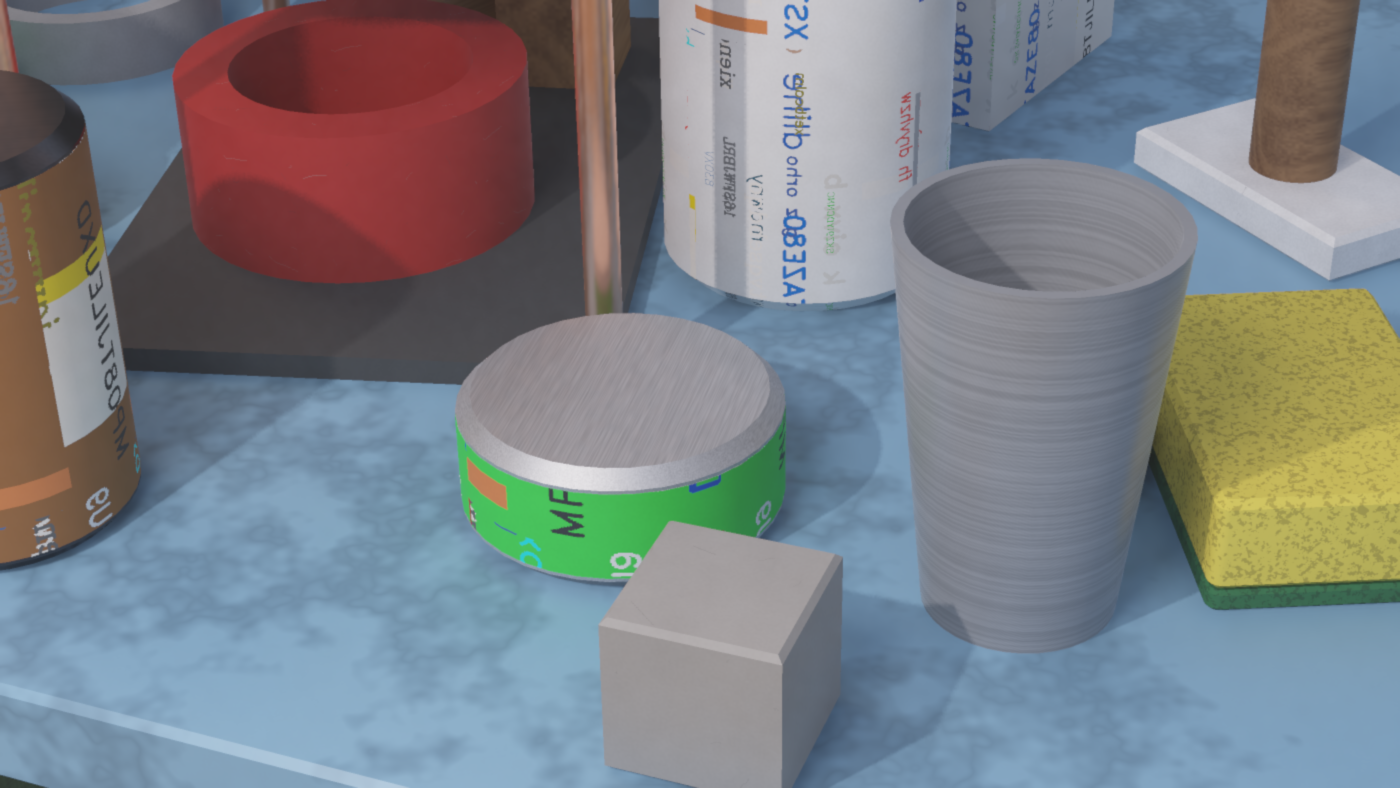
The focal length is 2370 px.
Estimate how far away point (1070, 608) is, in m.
0.561
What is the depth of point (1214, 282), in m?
0.724
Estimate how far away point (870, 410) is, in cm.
66.4
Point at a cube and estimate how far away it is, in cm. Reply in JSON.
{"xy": [721, 659], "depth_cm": 50.5}
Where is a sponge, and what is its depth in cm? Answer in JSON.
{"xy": [1284, 448], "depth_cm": 58.5}
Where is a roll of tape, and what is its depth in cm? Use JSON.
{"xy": [356, 166], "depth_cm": 69.6}
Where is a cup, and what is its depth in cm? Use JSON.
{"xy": [1033, 386], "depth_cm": 52.0}
